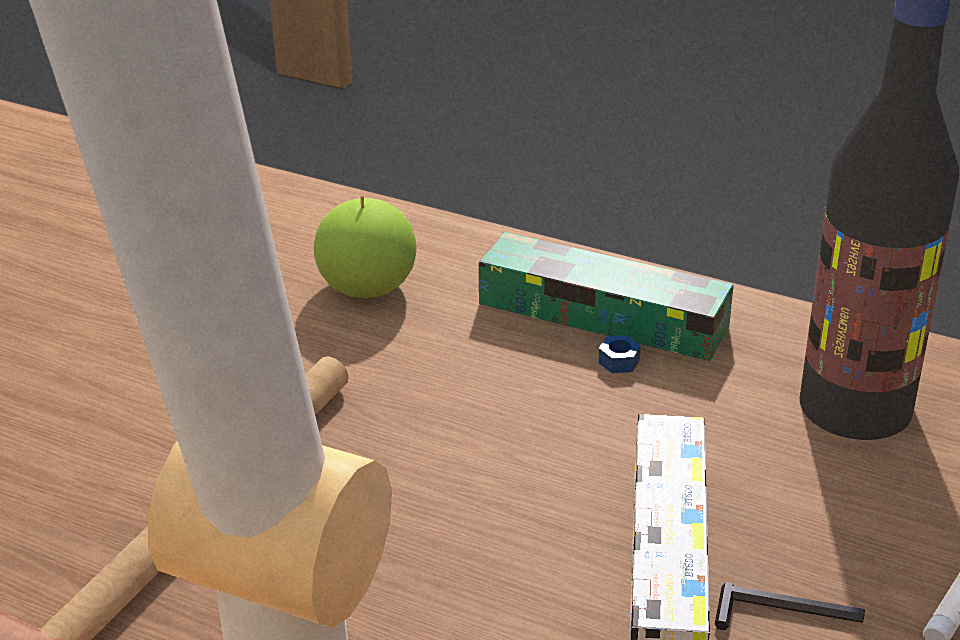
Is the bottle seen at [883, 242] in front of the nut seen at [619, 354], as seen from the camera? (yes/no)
yes
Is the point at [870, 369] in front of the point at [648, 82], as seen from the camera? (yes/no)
yes
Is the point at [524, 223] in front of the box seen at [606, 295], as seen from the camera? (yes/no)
no
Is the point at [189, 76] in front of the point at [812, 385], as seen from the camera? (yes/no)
yes
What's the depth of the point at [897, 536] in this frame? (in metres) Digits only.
0.950
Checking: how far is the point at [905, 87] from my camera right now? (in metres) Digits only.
0.903
